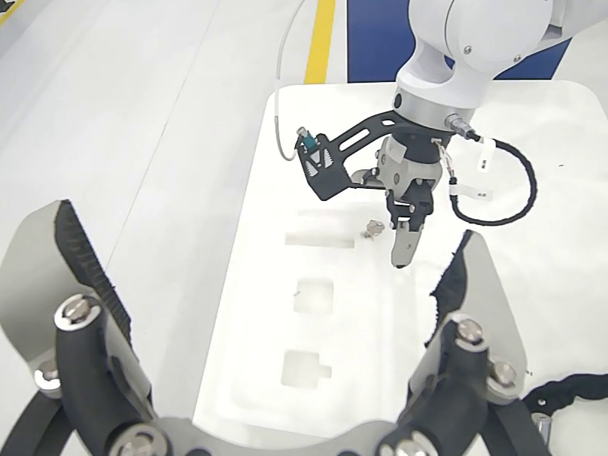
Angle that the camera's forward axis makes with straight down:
32°
